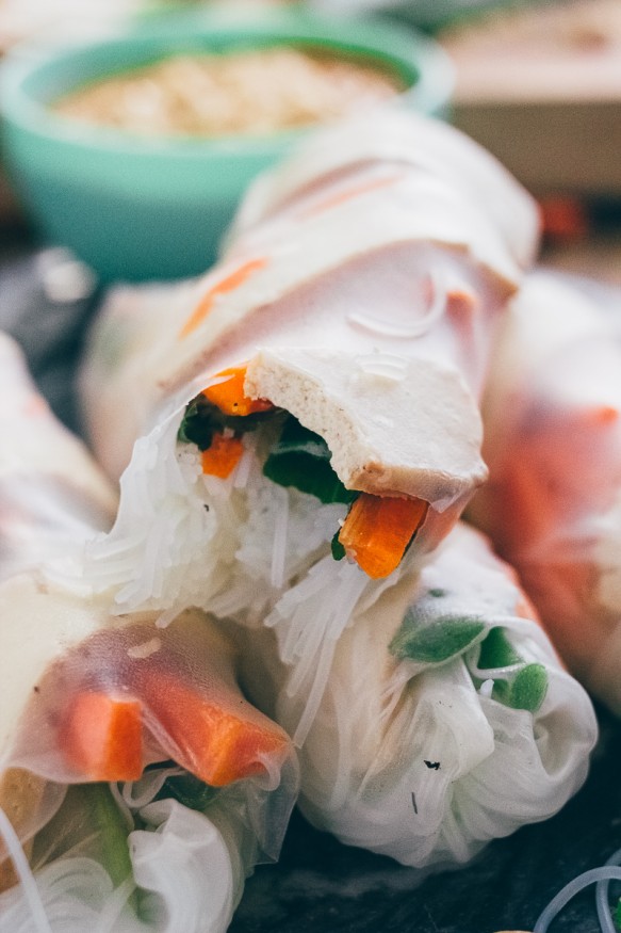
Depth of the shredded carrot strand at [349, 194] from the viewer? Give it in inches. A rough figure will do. Its depth is about 11 inches.
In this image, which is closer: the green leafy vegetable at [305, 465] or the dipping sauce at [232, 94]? The green leafy vegetable, I think.
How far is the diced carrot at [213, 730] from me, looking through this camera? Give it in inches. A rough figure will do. Roughly 8 inches.
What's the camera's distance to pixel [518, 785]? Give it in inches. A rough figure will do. Its depth is about 9 inches.
